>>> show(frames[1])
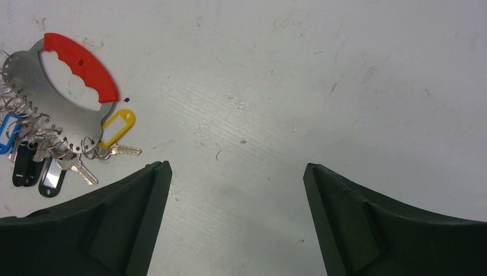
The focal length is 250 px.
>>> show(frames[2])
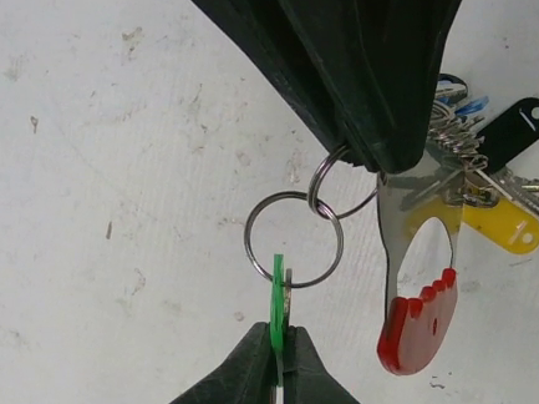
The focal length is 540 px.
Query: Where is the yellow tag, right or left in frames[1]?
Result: left
